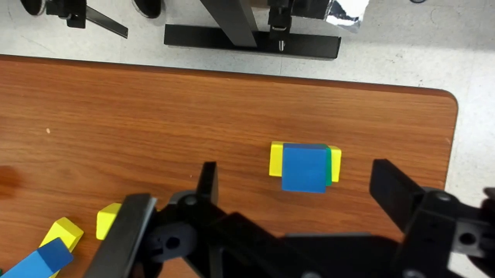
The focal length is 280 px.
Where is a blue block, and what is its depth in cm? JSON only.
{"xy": [304, 155], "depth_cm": 20.7}
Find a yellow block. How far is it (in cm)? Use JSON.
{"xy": [107, 214], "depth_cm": 27.7}
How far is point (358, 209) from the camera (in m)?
0.273
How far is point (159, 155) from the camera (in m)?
0.291
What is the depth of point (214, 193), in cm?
13.2
